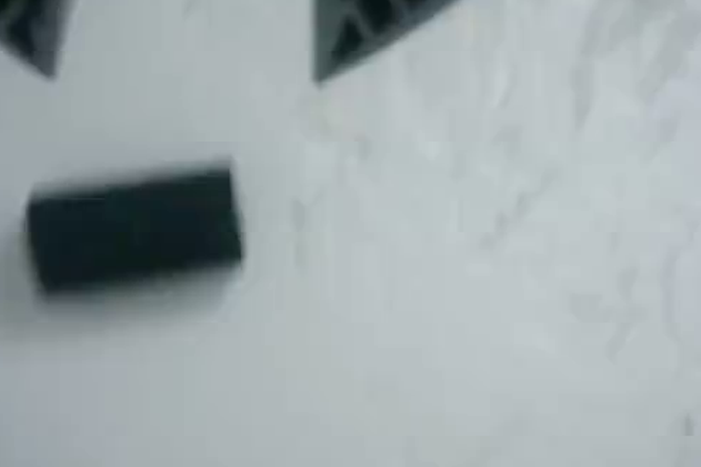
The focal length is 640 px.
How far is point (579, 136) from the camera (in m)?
0.223
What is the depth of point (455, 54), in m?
0.222
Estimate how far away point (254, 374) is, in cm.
24.5
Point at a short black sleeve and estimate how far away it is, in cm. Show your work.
Position in the image: (133, 227)
Endpoints: (32, 246), (238, 216)
Span in the image = √((238 - 32)² + (246 - 216)²) = 208 px
Physical span ≈ 7.6 cm
Depth = focal length × physical span / span in the image = 640 × 7.6 / 208 = 23.4 cm
